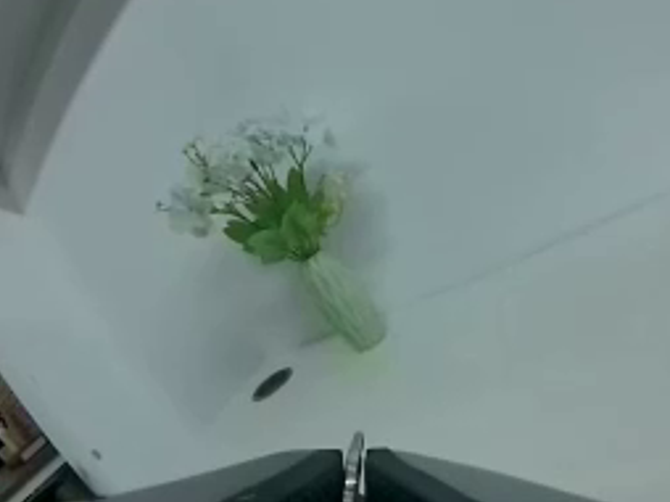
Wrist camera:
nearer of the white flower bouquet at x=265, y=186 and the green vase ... the white flower bouquet
